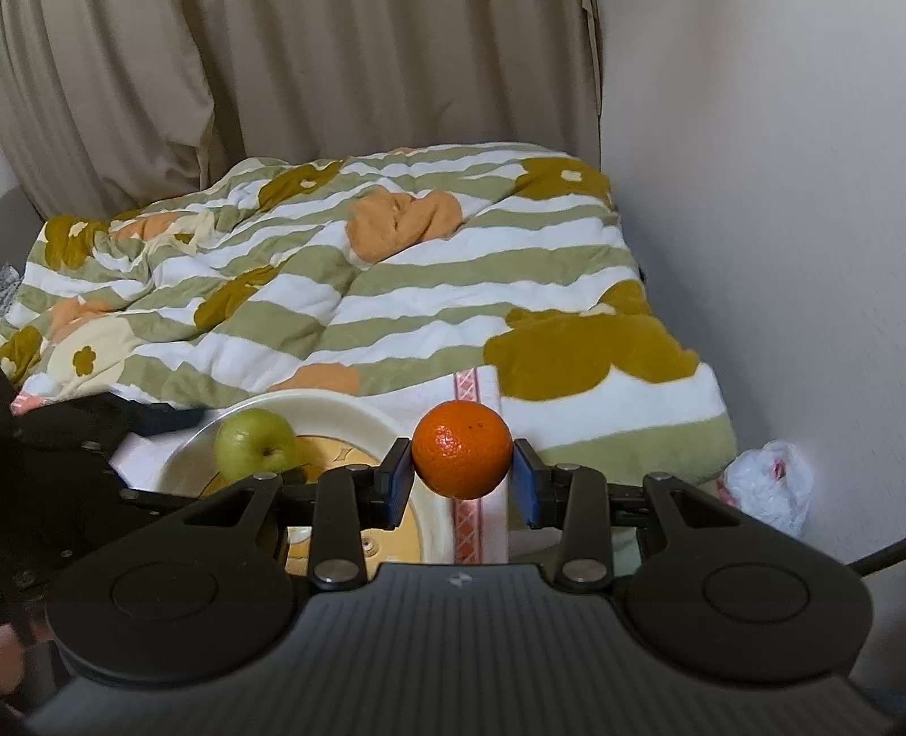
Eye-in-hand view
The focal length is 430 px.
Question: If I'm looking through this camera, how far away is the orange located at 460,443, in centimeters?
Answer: 12.7 cm

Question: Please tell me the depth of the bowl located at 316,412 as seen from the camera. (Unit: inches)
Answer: 10.1 in

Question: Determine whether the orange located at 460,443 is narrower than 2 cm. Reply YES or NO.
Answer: NO

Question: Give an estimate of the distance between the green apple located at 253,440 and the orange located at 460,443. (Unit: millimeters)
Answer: 148 mm

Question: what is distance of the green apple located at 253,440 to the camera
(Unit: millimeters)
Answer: 215 mm

